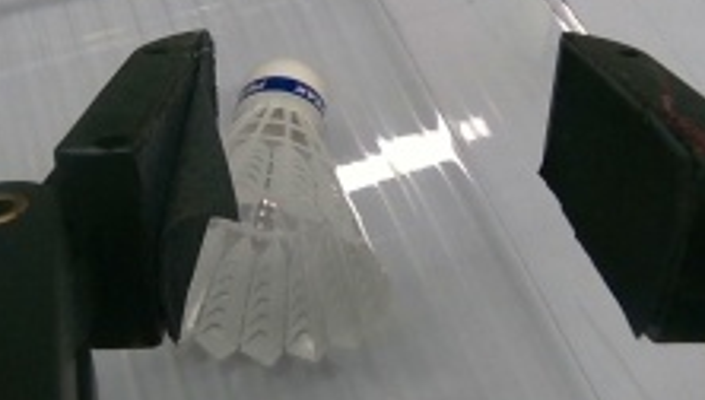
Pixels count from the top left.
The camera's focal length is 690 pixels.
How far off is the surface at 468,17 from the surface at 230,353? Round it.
14cm
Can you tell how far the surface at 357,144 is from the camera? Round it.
22cm
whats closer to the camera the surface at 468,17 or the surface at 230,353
the surface at 230,353
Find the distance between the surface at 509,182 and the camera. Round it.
21cm
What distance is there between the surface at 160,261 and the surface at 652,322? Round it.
6cm
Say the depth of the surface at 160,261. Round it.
8cm
